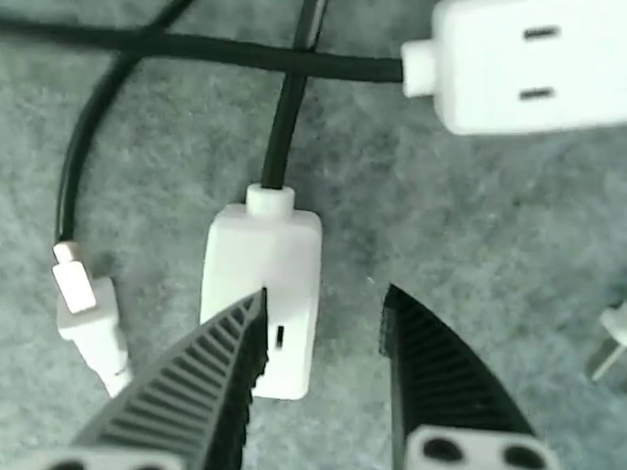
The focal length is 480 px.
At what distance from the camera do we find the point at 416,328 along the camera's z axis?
109 mm

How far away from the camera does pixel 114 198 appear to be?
121mm

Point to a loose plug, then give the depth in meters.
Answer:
(87, 313), 0.131 meters

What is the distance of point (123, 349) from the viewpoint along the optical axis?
139mm

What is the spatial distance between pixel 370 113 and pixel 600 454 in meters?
0.143

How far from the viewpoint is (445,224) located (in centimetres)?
12.6

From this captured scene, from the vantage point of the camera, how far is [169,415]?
0.287 feet

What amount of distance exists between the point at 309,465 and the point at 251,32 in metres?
0.134

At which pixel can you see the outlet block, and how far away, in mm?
(263, 252), 123 mm

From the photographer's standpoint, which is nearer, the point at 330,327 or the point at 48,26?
the point at 48,26

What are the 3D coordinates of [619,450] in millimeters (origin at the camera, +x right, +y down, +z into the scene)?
(104, 73, 166)

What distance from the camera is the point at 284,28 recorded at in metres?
0.105

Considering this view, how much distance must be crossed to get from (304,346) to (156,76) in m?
0.079

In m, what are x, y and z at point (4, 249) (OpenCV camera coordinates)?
(-0.081, 0.004, 0.127)

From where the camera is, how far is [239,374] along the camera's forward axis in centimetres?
9.9

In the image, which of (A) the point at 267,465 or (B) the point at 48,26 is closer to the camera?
(B) the point at 48,26

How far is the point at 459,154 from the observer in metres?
0.117

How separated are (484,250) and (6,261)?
0.415ft
